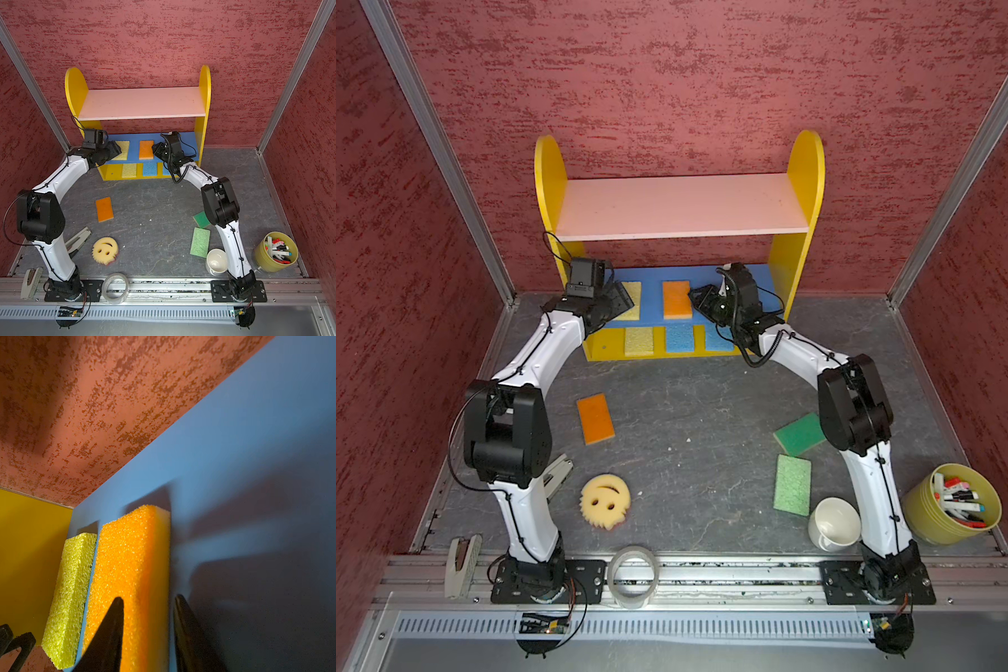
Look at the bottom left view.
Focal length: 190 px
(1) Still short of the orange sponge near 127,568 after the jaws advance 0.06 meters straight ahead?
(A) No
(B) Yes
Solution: (A) No
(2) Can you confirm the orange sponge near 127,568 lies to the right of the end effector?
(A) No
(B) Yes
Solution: (A) No
